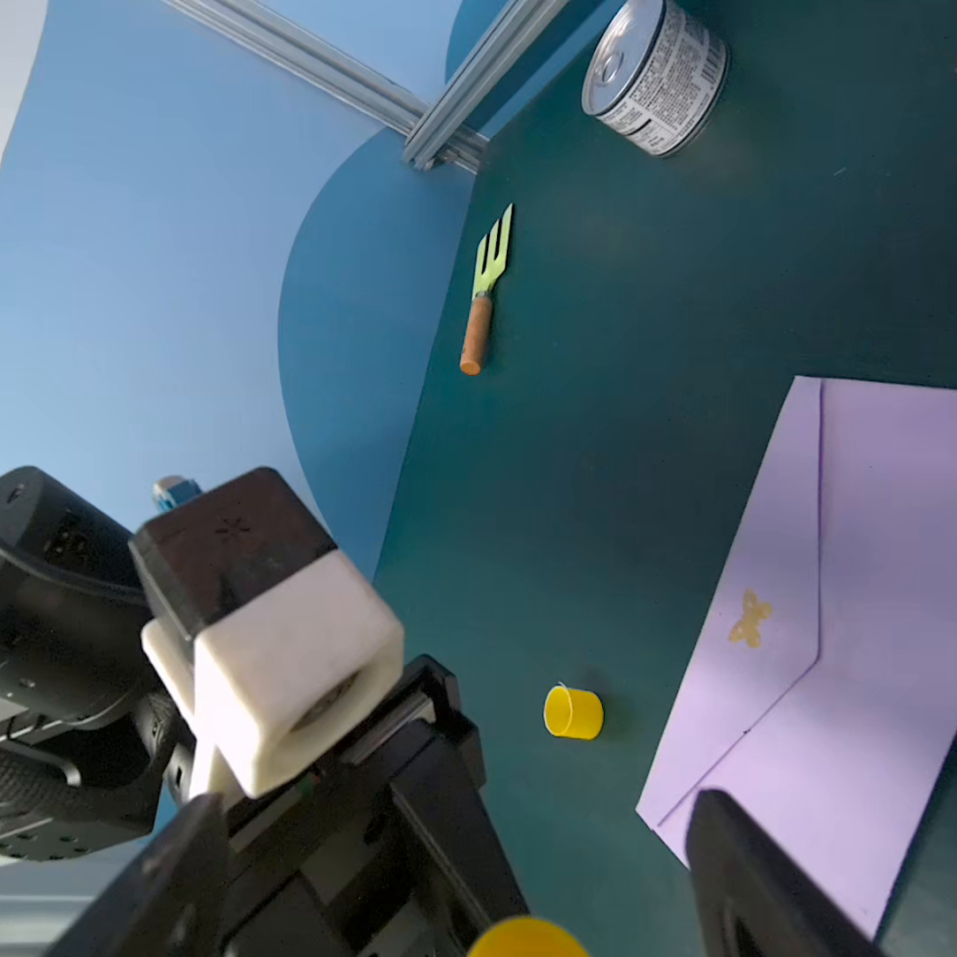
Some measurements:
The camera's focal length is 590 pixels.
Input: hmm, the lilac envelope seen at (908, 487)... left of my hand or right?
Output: right
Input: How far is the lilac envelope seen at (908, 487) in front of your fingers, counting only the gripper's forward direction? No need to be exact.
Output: 15 centimeters
